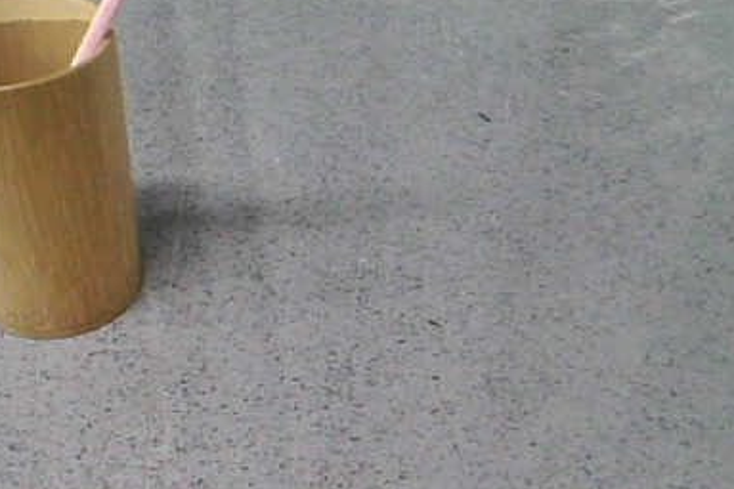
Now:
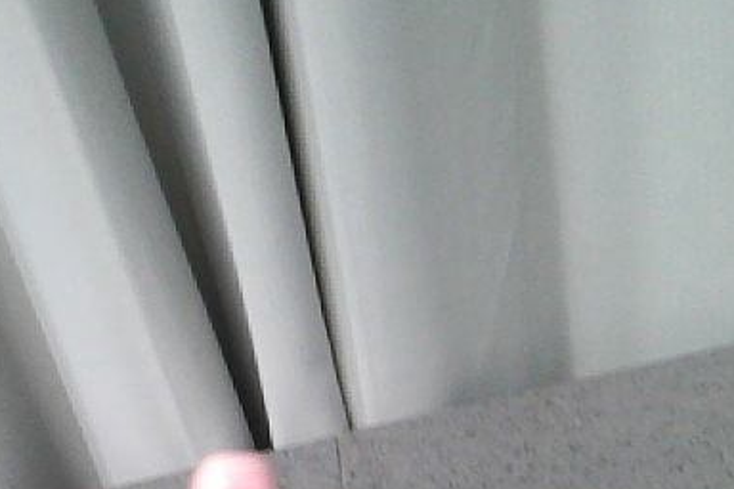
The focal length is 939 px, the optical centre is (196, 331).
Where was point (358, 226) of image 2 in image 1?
out of view
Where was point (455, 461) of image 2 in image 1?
[286, 0]
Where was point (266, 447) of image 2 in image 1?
out of view
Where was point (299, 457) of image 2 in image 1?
out of view
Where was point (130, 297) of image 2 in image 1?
out of view
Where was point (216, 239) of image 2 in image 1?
out of view
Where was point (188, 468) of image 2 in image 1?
out of view
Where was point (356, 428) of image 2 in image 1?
out of view
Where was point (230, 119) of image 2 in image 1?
out of view
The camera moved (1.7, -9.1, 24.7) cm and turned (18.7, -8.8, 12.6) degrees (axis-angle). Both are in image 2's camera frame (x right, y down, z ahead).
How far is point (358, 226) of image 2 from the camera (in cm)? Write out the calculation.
Match in image 1: out of view, so can't triangulate
Depth by eye ≈ 43.7 cm
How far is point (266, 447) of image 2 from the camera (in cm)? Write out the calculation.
Match in image 1: out of view, so can't triangulate
Depth by eye ≈ 50.7 cm
